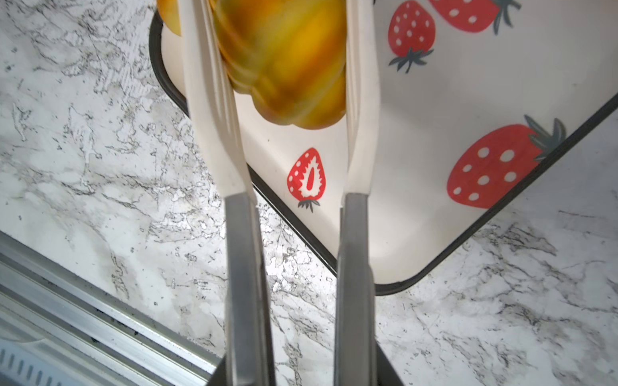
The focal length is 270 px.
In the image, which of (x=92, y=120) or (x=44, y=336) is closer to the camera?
(x=92, y=120)

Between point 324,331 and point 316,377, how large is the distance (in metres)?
0.042

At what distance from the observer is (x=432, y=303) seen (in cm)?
21.5

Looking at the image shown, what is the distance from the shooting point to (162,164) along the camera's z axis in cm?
22.6

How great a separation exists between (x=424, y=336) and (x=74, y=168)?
1.079 ft

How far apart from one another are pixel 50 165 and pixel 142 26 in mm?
144

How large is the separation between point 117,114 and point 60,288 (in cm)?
17.0

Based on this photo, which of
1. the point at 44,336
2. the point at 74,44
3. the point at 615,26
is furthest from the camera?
the point at 44,336

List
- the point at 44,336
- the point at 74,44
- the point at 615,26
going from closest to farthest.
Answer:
the point at 615,26 → the point at 74,44 → the point at 44,336

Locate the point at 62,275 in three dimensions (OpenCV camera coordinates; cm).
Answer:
(-23.4, 7.4, 25.2)

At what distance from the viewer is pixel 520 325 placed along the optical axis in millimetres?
210

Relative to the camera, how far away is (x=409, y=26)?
0.188 metres

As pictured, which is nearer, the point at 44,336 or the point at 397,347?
the point at 397,347

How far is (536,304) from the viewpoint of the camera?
0.677 feet

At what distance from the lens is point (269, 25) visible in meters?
0.083

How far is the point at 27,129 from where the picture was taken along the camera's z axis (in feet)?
0.774

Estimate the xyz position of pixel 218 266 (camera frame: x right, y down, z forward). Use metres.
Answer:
(-0.079, 0.059, 0.232)

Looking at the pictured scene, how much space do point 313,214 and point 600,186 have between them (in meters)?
0.205

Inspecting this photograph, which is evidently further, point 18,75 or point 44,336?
point 44,336

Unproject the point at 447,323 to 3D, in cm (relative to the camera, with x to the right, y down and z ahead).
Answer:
(11.1, 9.9, 21.6)

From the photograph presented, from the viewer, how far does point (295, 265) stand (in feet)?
0.734

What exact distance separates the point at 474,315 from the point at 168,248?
0.853ft

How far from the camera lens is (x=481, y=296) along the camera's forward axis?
0.210 metres
